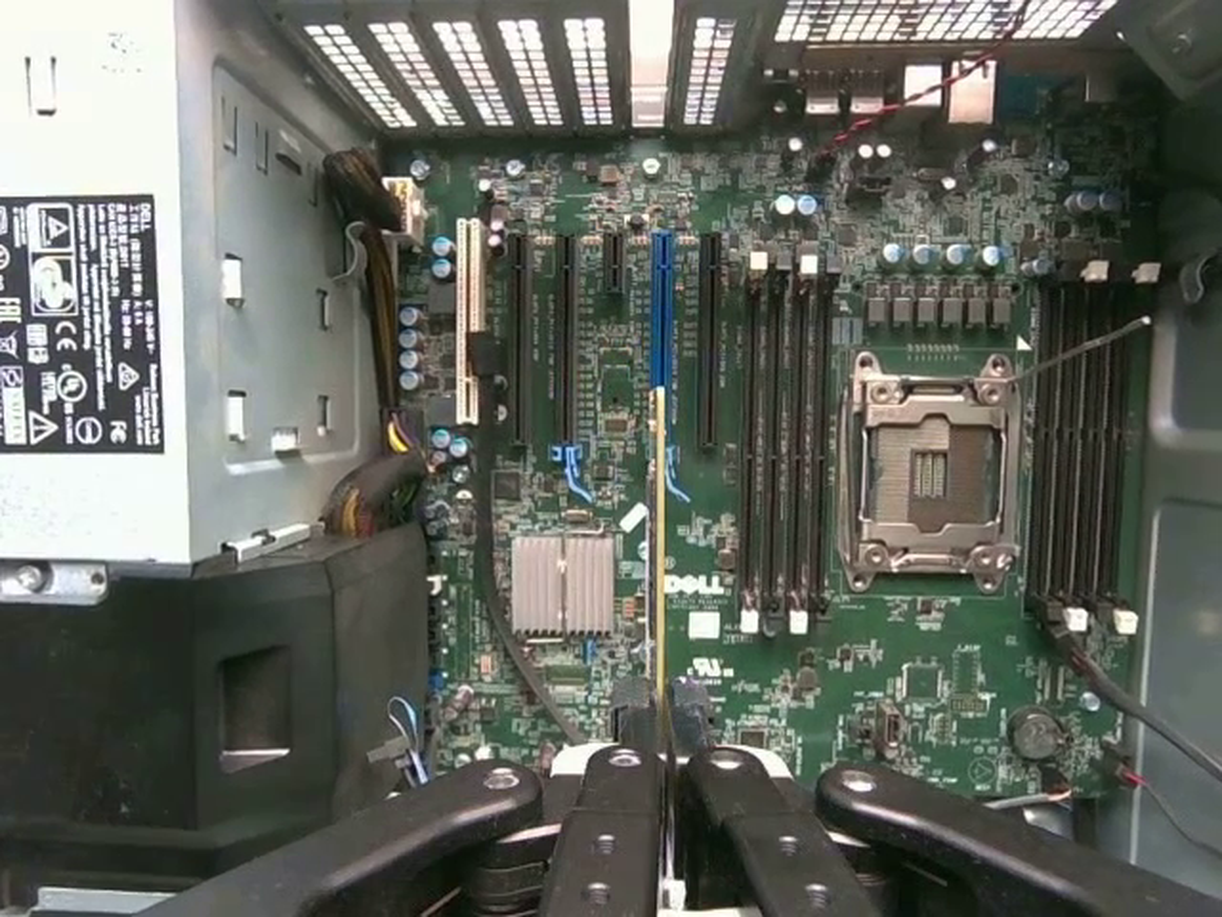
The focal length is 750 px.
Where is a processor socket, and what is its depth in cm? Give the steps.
Pixel: (930, 444)
Endpoints: (928, 571), (931, 376)
Size in pixels = √((931 - 928)² + (571 - 376)²) = 195 px
Physical size ≈ 8.4 cm
Distance = focal length × physical size / size in pixels = 750 × 8.4 / 195 = 32.3 cm
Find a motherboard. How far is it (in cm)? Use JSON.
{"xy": [791, 335], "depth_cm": 32.4}
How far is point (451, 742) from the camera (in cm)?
34.4
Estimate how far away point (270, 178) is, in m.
0.233
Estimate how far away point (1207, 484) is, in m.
0.291
